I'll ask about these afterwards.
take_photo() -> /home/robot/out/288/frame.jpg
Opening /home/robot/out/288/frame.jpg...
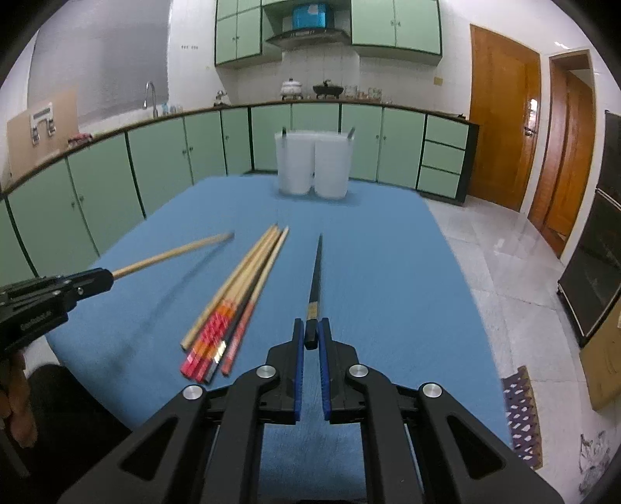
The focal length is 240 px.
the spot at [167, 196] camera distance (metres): 1.45
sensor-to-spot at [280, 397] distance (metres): 0.07
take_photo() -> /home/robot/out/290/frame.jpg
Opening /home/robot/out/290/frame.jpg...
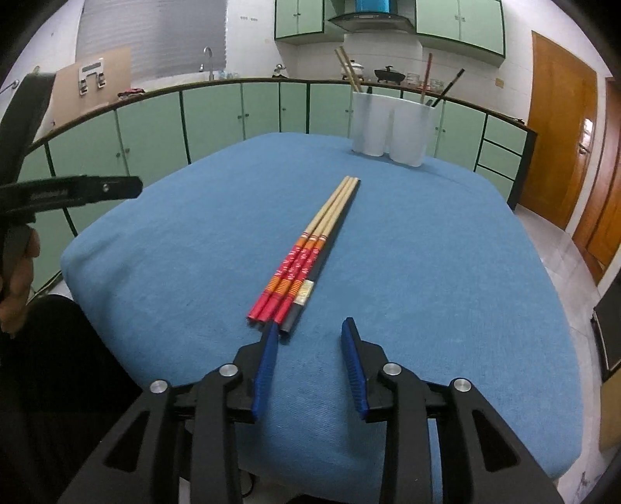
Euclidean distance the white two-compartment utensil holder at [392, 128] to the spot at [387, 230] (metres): 0.28
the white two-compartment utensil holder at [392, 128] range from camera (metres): 0.37
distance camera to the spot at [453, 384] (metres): 0.07
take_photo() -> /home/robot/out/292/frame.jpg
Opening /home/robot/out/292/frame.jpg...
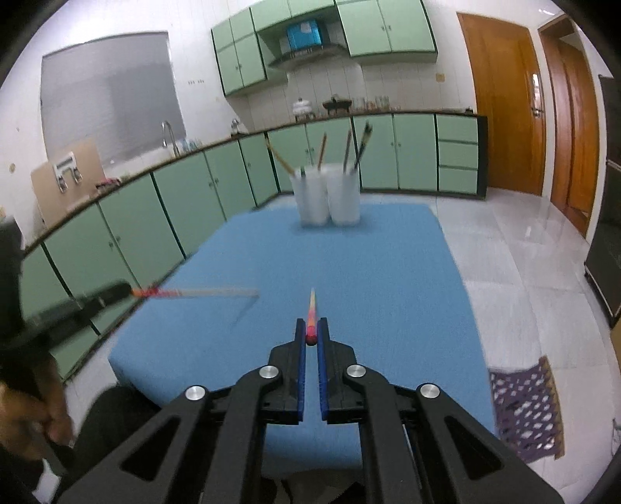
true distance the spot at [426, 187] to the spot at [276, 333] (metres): 2.06
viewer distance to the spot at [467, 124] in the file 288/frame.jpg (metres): 1.37
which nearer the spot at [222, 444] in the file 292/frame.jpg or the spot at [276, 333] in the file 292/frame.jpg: spot at [222, 444] in the file 292/frame.jpg
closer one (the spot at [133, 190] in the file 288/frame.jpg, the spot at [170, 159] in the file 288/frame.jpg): spot at [133, 190] in the file 288/frame.jpg
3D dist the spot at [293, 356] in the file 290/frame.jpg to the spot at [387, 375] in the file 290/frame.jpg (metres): 0.06
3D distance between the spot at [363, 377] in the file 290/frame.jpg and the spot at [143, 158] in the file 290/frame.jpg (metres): 1.53
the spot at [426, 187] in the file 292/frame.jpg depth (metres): 1.88
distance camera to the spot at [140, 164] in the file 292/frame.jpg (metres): 1.56
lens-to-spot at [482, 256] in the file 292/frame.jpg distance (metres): 1.09
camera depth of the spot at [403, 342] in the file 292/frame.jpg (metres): 0.25
